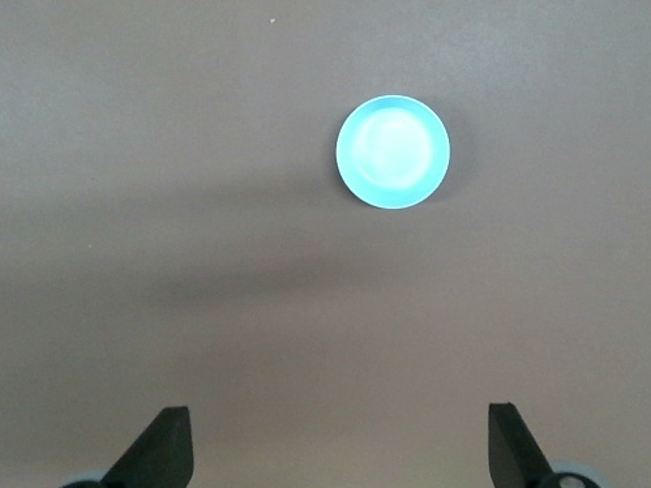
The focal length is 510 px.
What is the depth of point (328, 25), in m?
0.54
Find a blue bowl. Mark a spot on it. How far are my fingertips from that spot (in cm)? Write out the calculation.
Where the fingertips would meet: at (340, 412), depth ~ 16.4 cm
Blue bowl: at (392, 145), depth ~ 56.1 cm
Ahead = object depth - fingertip depth = 56.1 - 16.4 = 39.7 cm
Right of the fingertips ~ 3.1 cm
Down from the fingertips ~ -15.2 cm
Total distance = sqrt(ahead**2 + right**2 + down**2) = sqrt(39.7**2 + 3.1**2 + (-15.2)**2) = 42.6 cm
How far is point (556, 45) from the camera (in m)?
0.54
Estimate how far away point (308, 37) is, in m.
0.55
